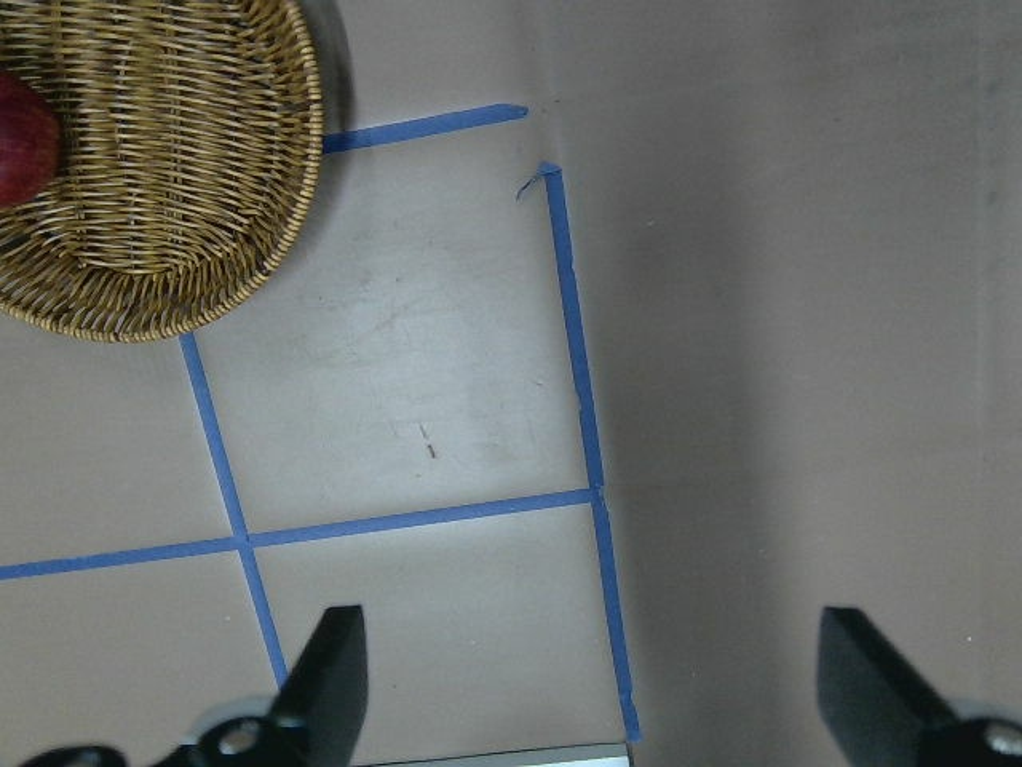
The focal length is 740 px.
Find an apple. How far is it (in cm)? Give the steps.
Pixel: (29, 128)
Edges: (30, 88), (30, 198)
Size in pixels = 198 - 88 = 110 px
Actual size: about 5.6 cm
Depth = focal length * actual size / size in pixels = 740 * 5.6 / 110 = 37.7 cm
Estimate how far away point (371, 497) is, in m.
0.476
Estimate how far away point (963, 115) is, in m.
0.406
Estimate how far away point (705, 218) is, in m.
0.424
